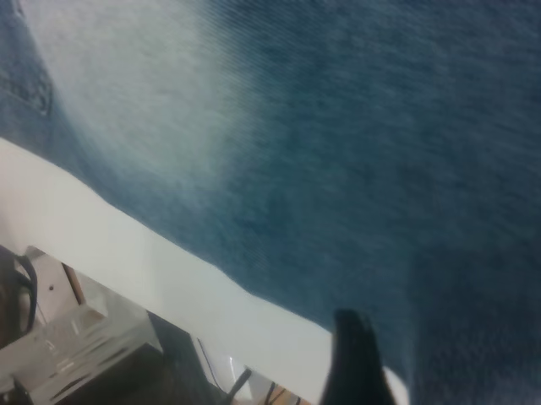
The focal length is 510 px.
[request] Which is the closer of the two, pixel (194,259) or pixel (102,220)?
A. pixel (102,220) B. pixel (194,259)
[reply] B
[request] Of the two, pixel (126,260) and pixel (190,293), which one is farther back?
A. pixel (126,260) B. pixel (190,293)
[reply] A
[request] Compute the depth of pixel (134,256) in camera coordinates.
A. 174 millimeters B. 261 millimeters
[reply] B
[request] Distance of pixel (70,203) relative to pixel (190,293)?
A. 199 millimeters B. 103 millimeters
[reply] B
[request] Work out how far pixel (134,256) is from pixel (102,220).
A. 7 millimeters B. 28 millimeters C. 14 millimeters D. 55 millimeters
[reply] B
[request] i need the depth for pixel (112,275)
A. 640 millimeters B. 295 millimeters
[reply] B
